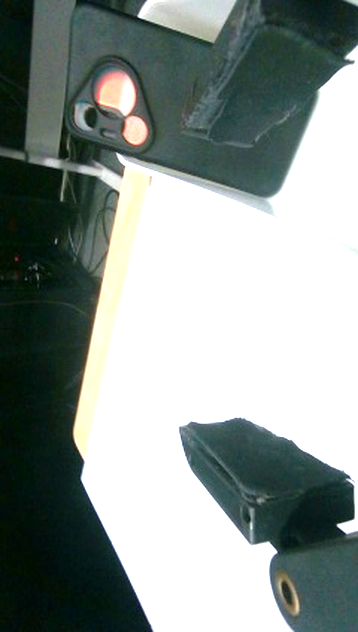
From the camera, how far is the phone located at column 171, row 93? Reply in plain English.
Looks like 0.7 feet.
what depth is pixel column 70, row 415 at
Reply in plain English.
I'd estimate 5.2 feet.
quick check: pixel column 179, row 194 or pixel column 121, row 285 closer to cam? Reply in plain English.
pixel column 179, row 194
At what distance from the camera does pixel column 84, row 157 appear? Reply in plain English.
The camera is 6.0 feet from pixel column 84, row 157.
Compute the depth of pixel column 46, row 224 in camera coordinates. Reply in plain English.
5.8 feet from the camera.
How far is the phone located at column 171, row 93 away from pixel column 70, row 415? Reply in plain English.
About 5.2 feet, straight-line.
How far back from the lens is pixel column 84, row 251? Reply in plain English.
Estimated at 6.3 feet.
